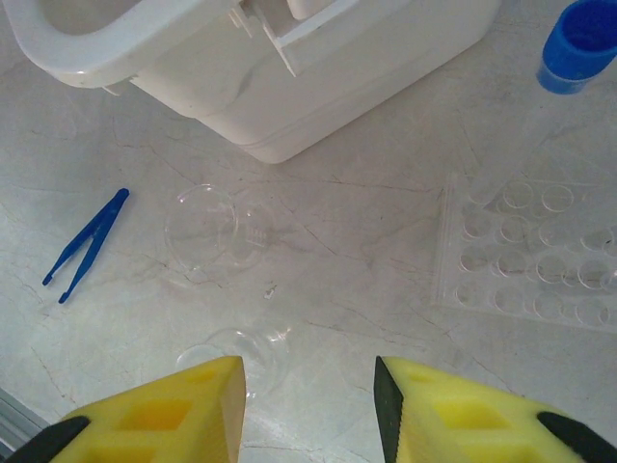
Do the fingers need to come up or go down in the wrist cam's view to aim at the blue cap near 581,43? Tell me briefly. Needs to go up.
If the gripper moves 16 cm in the direction it points, is it still short of the blue tweezers near 99,226, or not? Yes or no? yes
So how far away from us is the blue cap near 581,43 in this picture? I need it in centimeters. Tell me briefly. Maybe 8.6 cm.
Before grasping the blue cap near 581,43, should you move the gripper right? Yes or no? yes
Left or right of the claw is the blue tweezers near 99,226? Answer in a sentence. For the blue tweezers near 99,226, it's left.
